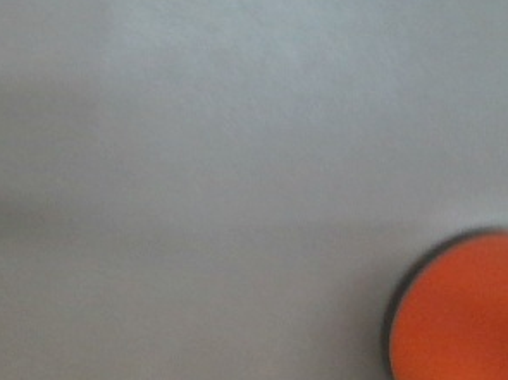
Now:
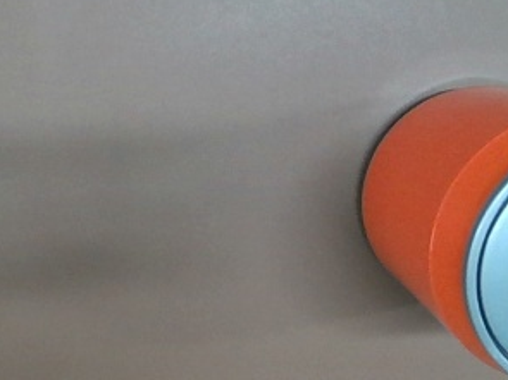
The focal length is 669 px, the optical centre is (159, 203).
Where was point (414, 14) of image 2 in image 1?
[480, 150]
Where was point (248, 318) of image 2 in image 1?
out of view
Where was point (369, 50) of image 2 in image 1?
[430, 176]
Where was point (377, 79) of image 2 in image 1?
[431, 206]
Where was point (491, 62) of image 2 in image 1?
out of view
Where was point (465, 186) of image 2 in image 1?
out of view
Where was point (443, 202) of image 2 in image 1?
out of view
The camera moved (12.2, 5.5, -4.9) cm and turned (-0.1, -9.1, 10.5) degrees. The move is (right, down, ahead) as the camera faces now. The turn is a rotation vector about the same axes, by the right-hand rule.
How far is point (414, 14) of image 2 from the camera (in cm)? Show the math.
In image 1: (480, 150)
Lens distortion: small
Without the rotation = (480, 150) rotated by (0.1, 9.1, -10.5) degrees = (605, 70)
Shift in x = 605 − 414 = 191 px
Pixels from centre = 605 − 159 = 446 px
Depth = (focal length × move right − pixels from centre × move ahead) ÷ shift = (669 × 12.2 − 446 × (-4.9)) ÷ 191 = (8161.8 − (-2185.4)) ÷ 191 = 10347.2 ÷ 191 = 54.2 cm
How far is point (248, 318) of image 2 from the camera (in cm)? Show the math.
In image 1: out of view, so can't triangulate
Depth ≈ 60.7 cm
